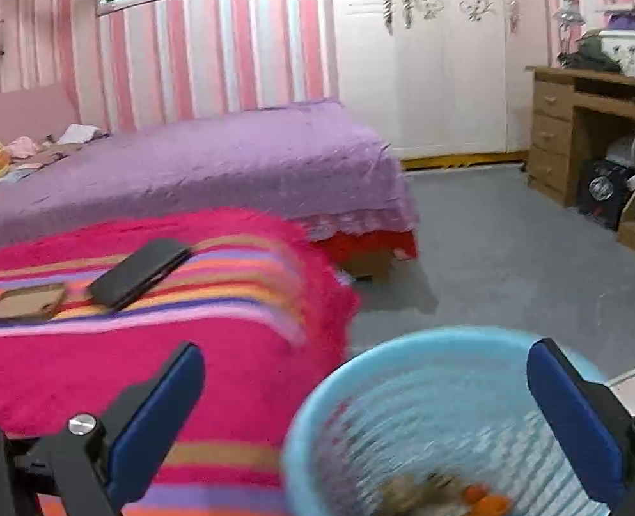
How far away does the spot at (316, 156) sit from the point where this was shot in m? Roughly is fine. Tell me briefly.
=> Somewhere near 1.14 m.
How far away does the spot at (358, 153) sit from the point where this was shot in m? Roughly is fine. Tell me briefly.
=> Somewhere near 1.14 m.
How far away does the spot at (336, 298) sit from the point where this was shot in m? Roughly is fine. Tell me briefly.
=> Somewhere near 0.60 m.
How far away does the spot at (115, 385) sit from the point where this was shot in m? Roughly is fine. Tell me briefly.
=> Somewhere near 0.31 m.
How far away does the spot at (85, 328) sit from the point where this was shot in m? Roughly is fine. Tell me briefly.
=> Somewhere near 0.40 m.
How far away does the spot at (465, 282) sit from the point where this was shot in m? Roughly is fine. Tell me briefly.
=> Somewhere near 1.31 m.
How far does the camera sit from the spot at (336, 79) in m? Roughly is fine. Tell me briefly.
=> Looks like 2.32 m.
